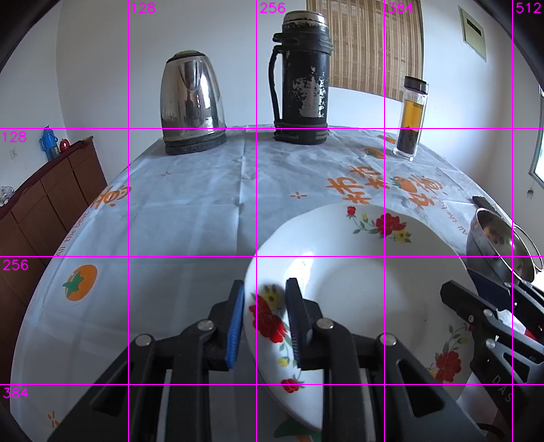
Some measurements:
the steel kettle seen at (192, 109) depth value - 37.1 cm
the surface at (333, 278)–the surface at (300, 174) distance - 20.8 cm
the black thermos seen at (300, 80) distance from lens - 34.1 cm
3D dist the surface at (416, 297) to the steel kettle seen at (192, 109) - 48.8 cm
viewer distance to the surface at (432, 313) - 11.6 cm
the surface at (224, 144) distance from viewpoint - 44.5 cm
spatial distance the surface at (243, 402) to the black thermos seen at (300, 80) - 49.4 cm
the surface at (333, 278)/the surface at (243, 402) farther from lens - the surface at (333, 278)
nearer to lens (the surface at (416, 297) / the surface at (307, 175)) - the surface at (416, 297)
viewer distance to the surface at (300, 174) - 31.5 cm
